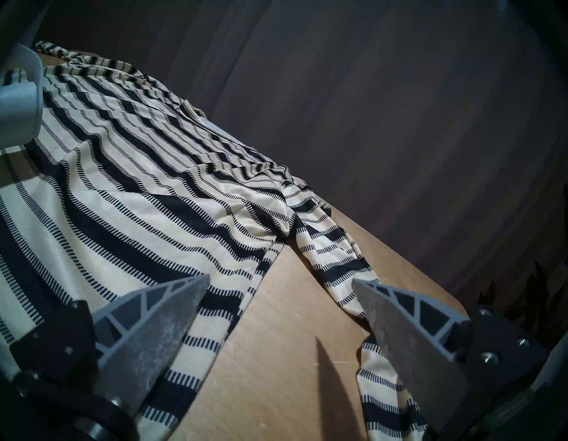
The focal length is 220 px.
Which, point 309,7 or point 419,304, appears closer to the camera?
point 419,304

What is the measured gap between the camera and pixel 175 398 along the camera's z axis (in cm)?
7.6

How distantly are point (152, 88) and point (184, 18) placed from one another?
95.5cm

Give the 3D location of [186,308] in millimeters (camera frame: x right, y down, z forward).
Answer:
(-41, 39, 90)

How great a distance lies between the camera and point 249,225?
0.644 feet

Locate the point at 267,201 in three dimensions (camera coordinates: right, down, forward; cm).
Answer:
(-1.4, -1.9, 22.4)

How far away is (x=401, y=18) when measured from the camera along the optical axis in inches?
27.20

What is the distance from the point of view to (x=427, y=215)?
2.883 ft

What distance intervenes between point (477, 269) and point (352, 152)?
31.23 inches

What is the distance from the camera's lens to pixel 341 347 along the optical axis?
147 millimetres

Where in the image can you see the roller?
(17, 102)

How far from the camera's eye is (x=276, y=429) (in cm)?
8.5

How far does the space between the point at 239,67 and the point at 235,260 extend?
43.25 inches

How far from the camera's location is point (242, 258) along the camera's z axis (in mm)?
162

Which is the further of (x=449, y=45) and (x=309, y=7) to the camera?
(x=309, y=7)

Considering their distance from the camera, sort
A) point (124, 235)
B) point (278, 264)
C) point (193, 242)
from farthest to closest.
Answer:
point (278, 264), point (193, 242), point (124, 235)

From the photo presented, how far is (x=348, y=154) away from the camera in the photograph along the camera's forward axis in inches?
36.70

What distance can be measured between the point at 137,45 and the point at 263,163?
142.2 cm
